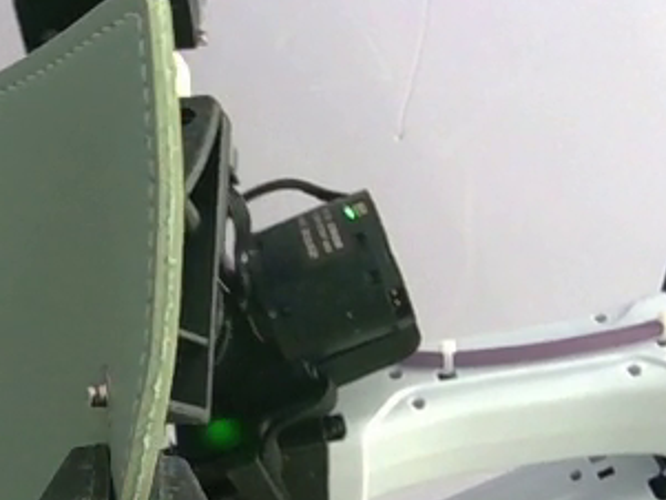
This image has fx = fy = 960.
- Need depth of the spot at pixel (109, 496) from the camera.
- 11.3 centimeters
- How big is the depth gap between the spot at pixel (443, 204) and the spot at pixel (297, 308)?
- 43.9 centimeters
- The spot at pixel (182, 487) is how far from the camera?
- 11.7 centimeters
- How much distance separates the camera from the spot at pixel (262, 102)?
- 76.4 centimeters
